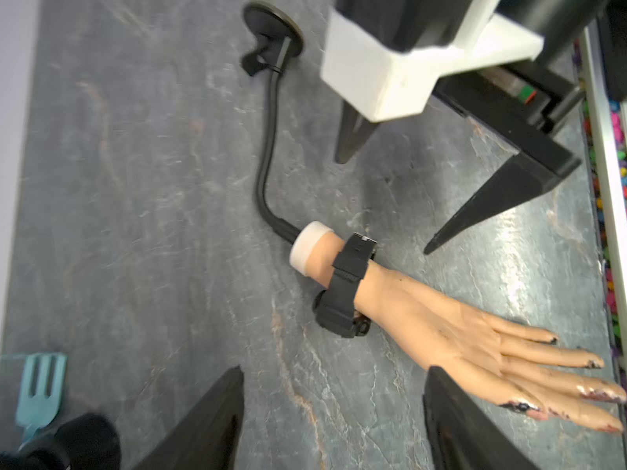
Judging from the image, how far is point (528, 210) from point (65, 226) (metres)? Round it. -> Straight line: 0.56 metres.
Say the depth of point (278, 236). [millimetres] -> About 294 millimetres.
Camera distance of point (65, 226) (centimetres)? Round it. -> I'd say 38 centimetres.
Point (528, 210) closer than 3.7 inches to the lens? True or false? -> false
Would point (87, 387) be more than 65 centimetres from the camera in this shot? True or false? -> false
